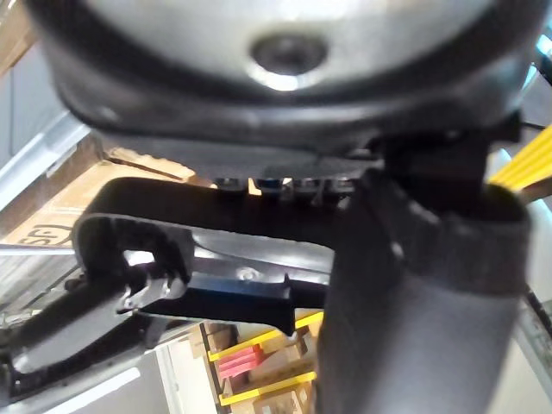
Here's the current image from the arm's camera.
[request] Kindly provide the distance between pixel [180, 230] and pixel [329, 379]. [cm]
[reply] 15.5 cm.
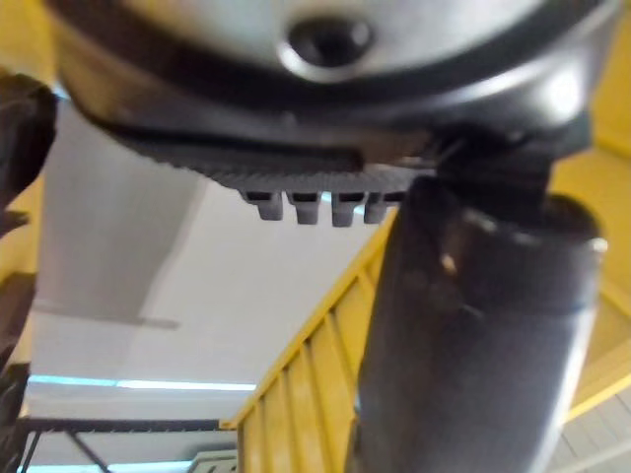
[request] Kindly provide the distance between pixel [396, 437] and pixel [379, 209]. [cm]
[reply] 6.4 cm.
